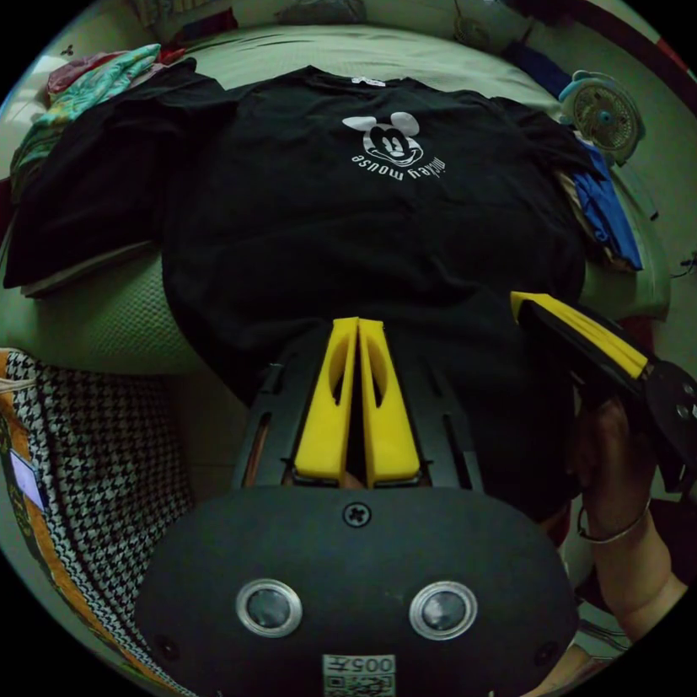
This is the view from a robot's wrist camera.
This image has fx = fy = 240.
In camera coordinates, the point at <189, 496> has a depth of 19.2 inches.
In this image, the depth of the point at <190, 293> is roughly 7.1 inches.
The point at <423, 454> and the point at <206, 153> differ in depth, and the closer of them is the point at <423, 454>.
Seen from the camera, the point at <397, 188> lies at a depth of 7.8 inches.
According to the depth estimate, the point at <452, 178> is 8.0 inches from the camera.
